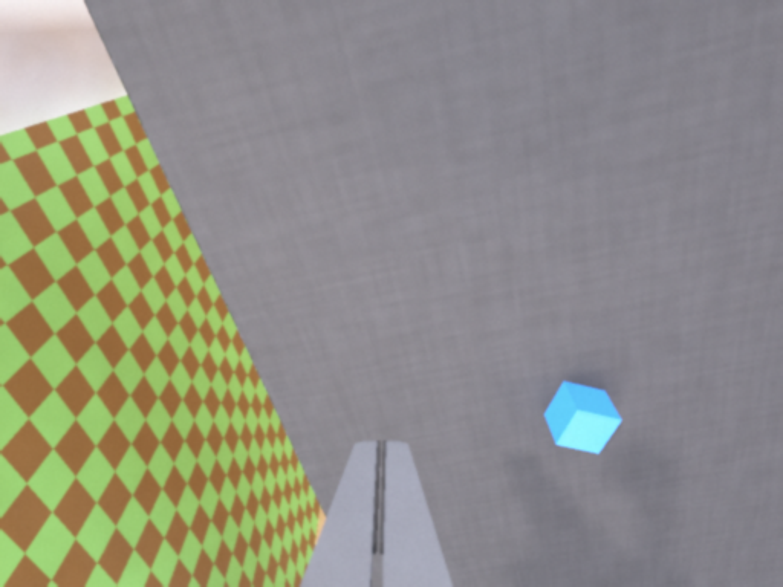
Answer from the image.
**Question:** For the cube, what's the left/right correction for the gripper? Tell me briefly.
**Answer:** Approximately 4.4 inches right.

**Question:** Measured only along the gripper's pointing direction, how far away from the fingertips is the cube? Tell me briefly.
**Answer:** Estimated 4.7 inches.

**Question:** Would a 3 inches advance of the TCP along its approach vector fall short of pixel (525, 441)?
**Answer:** yes

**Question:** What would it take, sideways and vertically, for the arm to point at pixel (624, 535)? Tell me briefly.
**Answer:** The offset is 7.2 inches right and 9.9 inches down.

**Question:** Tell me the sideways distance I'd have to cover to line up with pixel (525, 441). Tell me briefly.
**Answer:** Looks like 3.6 inches right.

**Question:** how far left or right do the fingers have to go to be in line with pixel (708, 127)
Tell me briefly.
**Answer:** 6.0 inches right, approximately.

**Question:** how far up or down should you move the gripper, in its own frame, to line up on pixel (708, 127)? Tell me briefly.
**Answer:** Target offset 2.2 inches up.

